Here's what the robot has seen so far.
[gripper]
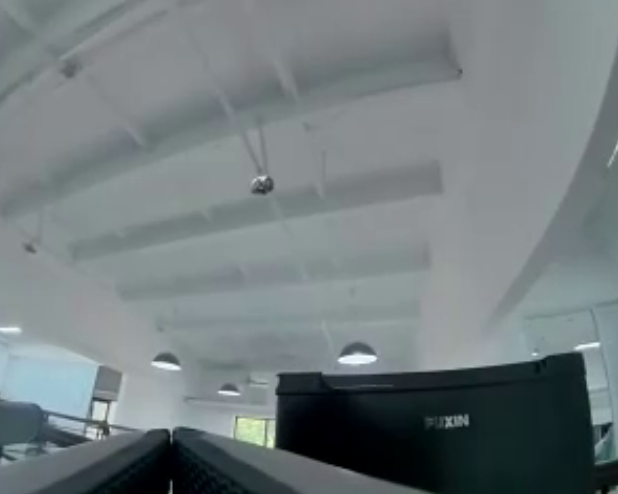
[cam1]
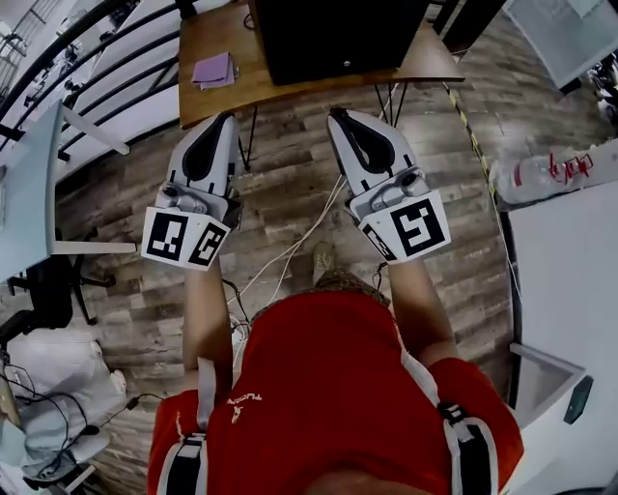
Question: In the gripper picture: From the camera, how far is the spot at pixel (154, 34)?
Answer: Depth: 6.7 feet.

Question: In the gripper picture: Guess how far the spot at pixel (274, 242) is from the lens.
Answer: Depth: 15.7 feet.

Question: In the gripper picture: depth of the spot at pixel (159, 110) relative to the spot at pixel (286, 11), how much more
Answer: It's 1.6 feet farther away.

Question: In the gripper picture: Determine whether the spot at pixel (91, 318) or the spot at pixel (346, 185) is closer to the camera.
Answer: The spot at pixel (346, 185), by the look of it.

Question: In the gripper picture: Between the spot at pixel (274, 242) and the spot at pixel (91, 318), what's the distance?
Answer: Just about 13.0 feet.

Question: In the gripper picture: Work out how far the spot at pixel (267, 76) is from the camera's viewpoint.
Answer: It's 8.7 feet away.

